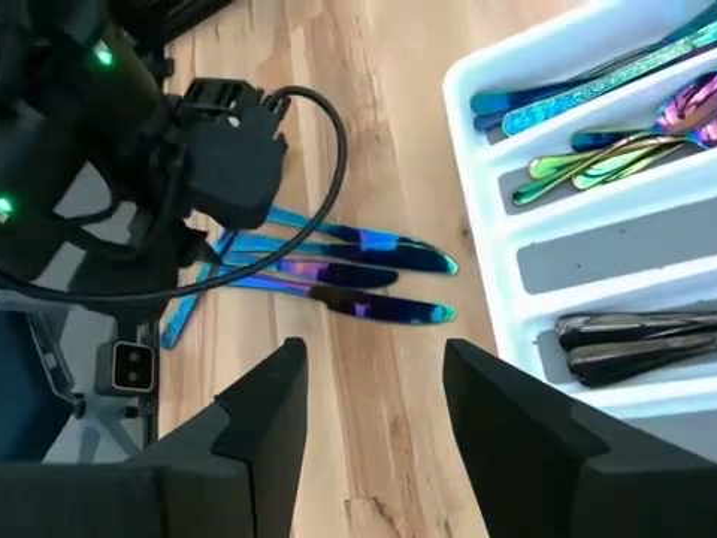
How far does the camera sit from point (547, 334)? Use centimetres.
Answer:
Approx. 31.5 cm.
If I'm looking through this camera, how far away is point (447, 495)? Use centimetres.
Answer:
Approx. 31.7 cm.
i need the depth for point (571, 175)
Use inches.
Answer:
Approx. 13.1 in.
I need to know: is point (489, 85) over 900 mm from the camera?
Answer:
No.
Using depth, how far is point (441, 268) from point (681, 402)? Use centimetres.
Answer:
Approx. 16.4 cm.
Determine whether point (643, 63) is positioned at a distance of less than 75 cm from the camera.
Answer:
Yes.
